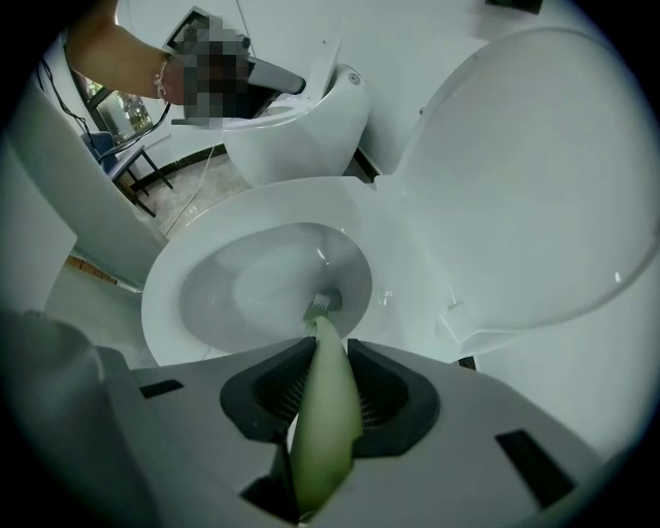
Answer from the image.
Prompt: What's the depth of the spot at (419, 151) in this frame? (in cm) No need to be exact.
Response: That's 22 cm.

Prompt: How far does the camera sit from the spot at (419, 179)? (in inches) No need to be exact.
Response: 9 in or so.

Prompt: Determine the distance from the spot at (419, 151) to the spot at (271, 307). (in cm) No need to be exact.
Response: That's roughly 46 cm.

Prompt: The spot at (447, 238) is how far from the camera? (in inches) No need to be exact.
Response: 8 in or so.

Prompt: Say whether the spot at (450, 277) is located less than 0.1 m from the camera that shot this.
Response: No.

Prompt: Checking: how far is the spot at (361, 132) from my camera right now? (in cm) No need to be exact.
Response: Roughly 57 cm.

